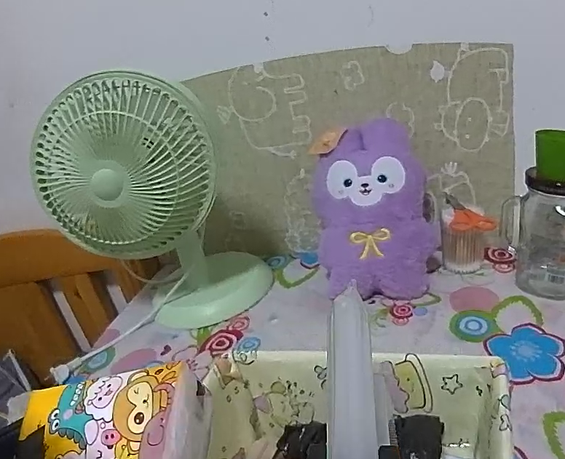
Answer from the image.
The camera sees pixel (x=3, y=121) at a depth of 71.9 centimeters.
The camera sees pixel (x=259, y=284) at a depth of 58.5 centimeters.
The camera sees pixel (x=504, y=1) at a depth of 45.4 centimeters.
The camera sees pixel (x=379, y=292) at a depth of 51.7 centimeters.
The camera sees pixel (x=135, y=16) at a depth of 58.8 centimeters.
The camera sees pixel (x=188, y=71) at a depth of 60.7 centimeters.
